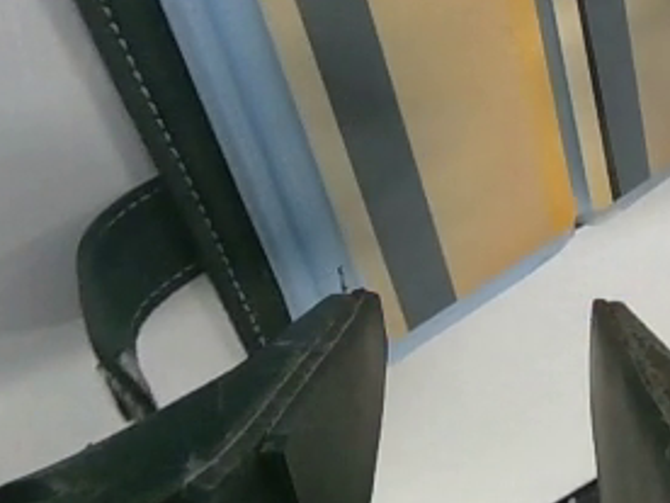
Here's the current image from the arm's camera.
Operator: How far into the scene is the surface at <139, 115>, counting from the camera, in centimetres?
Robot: It's roughly 16.4 centimetres from the lens.
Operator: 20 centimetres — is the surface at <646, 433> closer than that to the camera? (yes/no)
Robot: yes
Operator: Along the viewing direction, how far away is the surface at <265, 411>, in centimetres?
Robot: Looks like 9.8 centimetres.
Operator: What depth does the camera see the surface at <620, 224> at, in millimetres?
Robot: That's 241 millimetres.
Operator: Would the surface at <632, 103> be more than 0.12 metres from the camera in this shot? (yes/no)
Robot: yes
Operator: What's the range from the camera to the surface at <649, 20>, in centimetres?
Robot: It's roughly 20.5 centimetres from the lens.
